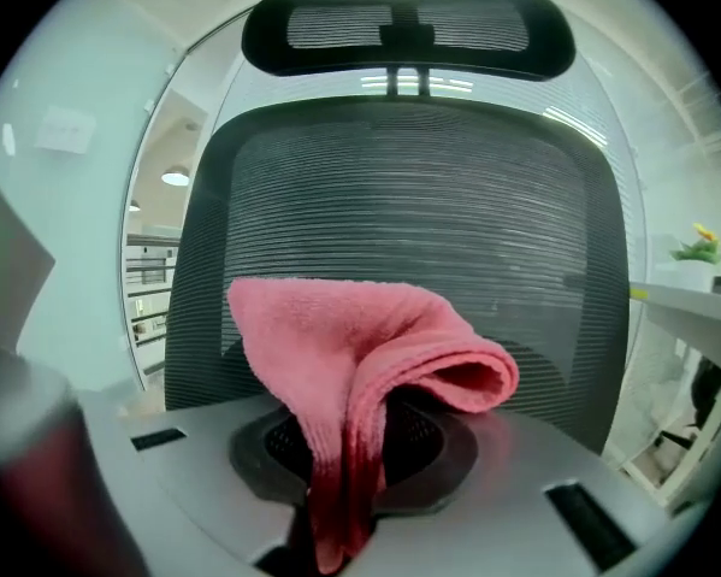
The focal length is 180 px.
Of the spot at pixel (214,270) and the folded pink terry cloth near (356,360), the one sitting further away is the spot at pixel (214,270).
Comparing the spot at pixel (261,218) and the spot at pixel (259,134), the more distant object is the spot at pixel (259,134).
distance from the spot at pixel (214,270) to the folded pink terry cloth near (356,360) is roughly 164 millimetres
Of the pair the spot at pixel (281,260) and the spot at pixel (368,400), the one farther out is the spot at pixel (281,260).
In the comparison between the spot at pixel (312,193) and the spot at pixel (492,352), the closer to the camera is the spot at pixel (492,352).
